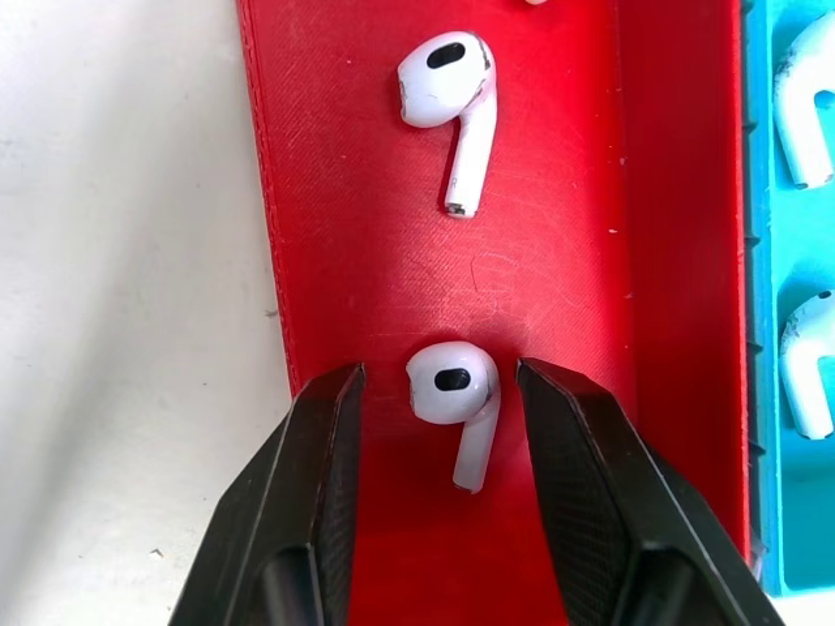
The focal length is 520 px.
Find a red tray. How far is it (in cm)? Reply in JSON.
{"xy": [595, 264], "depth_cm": 11.1}
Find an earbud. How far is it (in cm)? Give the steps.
Pixel: (453, 377)
Endpoints: (447, 342), (469, 490)
Apparent size = √((469 − 447)² + (490 − 342)²) = 150 px
True size ≈ 3.1 cm
Depth = focal length × true size / apparent size = 520 × 3.1 / 150 = 10.7 cm
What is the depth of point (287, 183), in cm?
10.6
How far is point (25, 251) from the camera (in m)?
0.107
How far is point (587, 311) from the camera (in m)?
0.112
